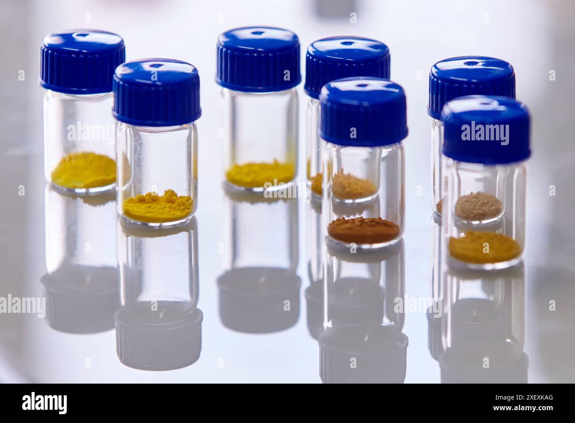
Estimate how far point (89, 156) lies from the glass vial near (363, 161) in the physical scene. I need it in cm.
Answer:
Roughly 8.2 centimeters.
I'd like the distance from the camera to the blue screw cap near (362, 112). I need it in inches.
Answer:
About 14.9 inches.
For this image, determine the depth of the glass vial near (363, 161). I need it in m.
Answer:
I'd say 0.406 meters.
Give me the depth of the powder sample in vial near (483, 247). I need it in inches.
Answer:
Somewhere near 15.1 inches.
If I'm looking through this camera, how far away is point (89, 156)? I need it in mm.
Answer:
It's 430 millimeters away.
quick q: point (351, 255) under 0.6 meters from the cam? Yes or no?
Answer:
Yes
